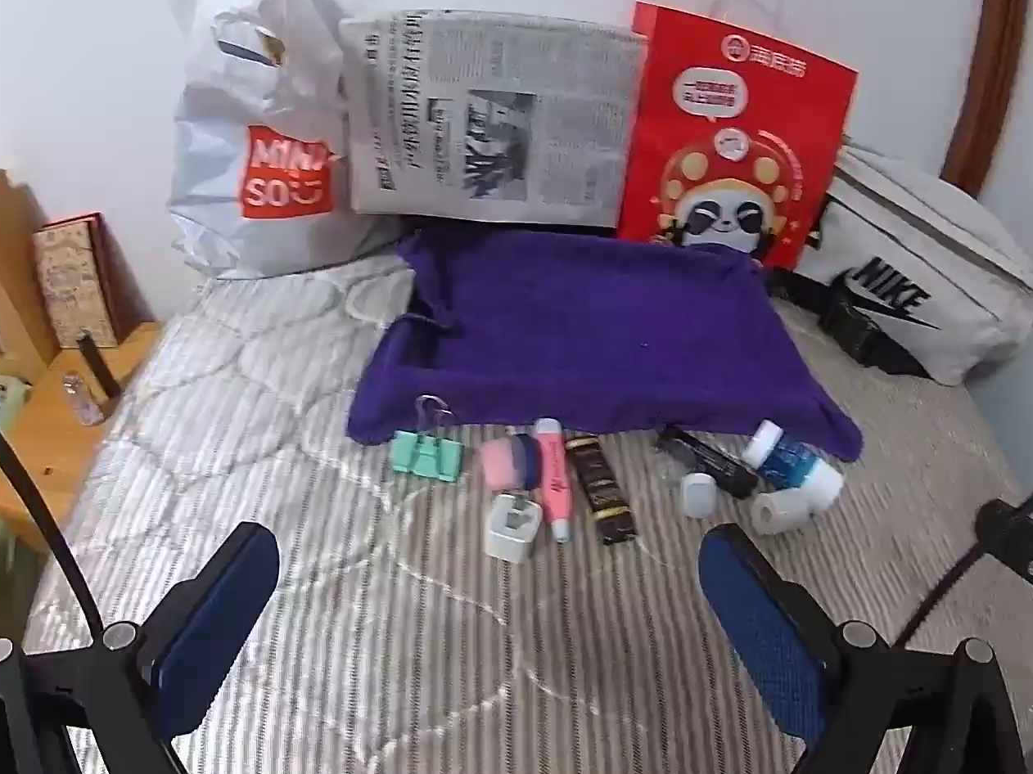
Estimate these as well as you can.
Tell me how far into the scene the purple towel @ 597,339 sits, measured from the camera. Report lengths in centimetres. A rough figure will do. Approx. 41 centimetres.
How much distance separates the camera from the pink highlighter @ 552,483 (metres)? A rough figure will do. Approx. 0.30 metres.
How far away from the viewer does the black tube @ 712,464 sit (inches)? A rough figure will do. Approx. 12 inches.
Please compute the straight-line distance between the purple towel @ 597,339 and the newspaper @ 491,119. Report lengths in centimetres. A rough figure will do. Approx. 22 centimetres.
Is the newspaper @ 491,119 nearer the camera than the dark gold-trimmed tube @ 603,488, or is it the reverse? The dark gold-trimmed tube.
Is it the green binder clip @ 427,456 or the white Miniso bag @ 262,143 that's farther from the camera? The white Miniso bag.
